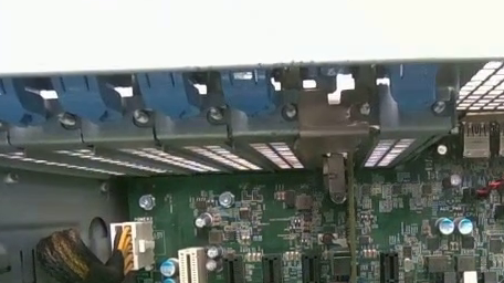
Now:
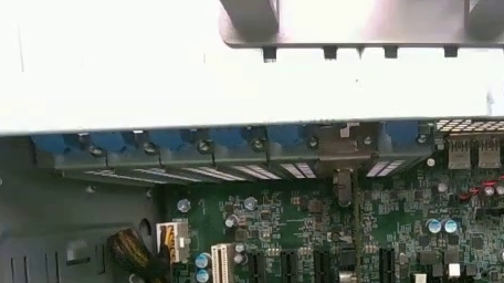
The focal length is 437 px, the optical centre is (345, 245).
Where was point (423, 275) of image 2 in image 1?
out of view
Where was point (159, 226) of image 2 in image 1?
[114, 226]
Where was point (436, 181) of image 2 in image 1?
[447, 173]
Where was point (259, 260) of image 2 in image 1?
[236, 267]
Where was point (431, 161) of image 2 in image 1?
[442, 149]
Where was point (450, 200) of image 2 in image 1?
[464, 195]
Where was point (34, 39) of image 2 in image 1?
out of view
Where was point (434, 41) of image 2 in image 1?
hidden
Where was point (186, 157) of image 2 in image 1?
[118, 133]
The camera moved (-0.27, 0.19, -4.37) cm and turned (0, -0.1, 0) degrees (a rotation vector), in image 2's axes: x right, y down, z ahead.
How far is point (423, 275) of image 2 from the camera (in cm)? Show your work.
Match in image 1: out of view, so can't triangulate
Depth by eye ≈ 25.7 cm
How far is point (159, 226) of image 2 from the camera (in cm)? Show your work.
Match in image 1: (114, 226)
Lens distortion: small
Without the rotation = (114, 226) rotated by (0, 0.1, 0) degrees = (115, 226)
Parallax in x = 115 - 159 = -44 px
Pixels from centre = 115 - 345 = -230 px
Depth = (focal length · move right - pixels from centre · move ahead) / parallax = (437 · (-0.27) - (-230) · (-4.37)) / (-44) = (-117.99 - 1005.1) / (-44) = -1123.09 / (-44) = 25.5 cm
